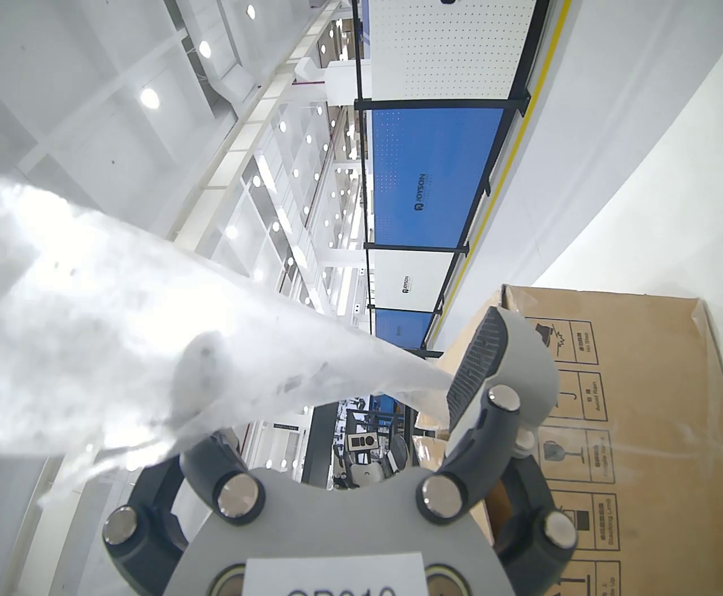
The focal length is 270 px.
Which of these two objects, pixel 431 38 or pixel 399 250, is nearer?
pixel 431 38

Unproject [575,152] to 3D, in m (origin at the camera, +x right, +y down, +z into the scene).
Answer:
(1.056, -0.692, 1.215)

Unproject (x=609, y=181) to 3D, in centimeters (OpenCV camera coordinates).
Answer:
(101.6, -46.4, 100.5)

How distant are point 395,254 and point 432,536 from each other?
9.293ft

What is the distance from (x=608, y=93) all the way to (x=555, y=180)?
1.482 ft

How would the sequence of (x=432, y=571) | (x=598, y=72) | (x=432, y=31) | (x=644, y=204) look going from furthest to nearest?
(x=432, y=31), (x=598, y=72), (x=644, y=204), (x=432, y=571)

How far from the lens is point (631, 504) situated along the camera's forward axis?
150mm

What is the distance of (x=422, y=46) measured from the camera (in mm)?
1541

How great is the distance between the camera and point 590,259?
329mm

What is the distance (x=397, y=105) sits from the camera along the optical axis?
1764 mm

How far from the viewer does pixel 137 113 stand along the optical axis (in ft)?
11.84

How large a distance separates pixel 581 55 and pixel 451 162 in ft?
3.14

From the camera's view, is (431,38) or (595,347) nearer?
(595,347)

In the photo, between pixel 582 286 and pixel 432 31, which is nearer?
pixel 582 286

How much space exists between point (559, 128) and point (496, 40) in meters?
0.67

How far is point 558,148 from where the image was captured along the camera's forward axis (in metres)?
1.34

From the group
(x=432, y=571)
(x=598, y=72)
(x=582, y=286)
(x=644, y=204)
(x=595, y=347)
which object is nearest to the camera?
(x=432, y=571)

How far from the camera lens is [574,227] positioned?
4.022 feet

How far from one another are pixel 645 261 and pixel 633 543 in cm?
24.3

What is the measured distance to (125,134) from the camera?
11.511 feet

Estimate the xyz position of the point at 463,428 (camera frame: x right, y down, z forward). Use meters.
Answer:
(0.031, 0.037, 0.076)

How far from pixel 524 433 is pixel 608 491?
0.521ft

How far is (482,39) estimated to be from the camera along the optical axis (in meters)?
1.46
